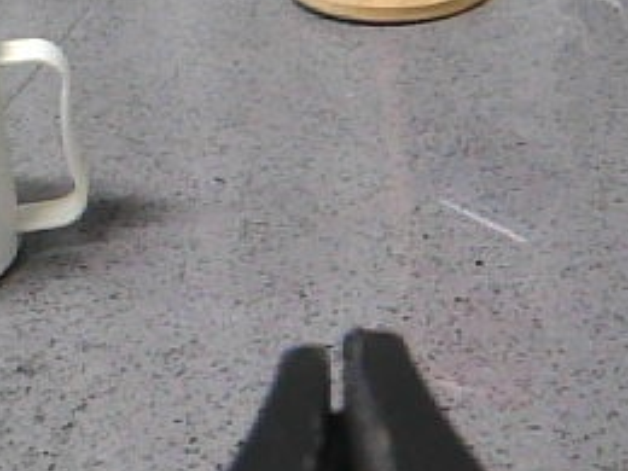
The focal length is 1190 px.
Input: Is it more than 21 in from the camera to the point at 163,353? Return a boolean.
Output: False
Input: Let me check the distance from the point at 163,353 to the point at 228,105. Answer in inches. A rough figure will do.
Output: 7 in.
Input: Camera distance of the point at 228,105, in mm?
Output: 571 mm.
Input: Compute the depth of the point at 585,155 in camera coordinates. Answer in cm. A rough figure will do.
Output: 51 cm.
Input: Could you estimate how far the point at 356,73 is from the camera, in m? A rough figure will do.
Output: 0.59 m.
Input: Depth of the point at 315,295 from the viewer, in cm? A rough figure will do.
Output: 44 cm.
